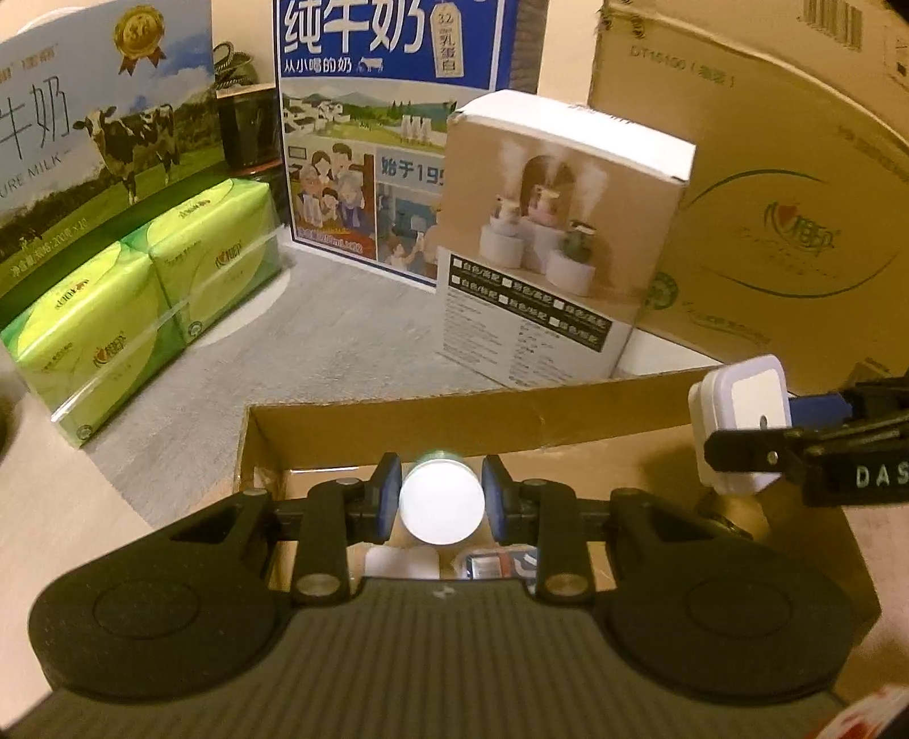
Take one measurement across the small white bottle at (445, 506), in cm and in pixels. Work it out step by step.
Real span ≈ 3.0 cm
Endpoints: (409, 470), (472, 533)
Span in the image = √((472 − 409)² + (533 − 470)²) = 89 px
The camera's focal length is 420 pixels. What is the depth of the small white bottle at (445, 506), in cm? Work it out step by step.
Depth = focal length × real span / span in the image = 420 × 3.0 / 89 = 14.2 cm
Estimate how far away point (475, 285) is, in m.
0.267
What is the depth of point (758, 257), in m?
0.268
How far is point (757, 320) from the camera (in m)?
0.301
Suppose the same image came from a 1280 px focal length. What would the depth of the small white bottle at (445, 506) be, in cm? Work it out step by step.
Depth = focal length × real span / span in the image = 1280 × 3.0 / 89 = 43.1 cm
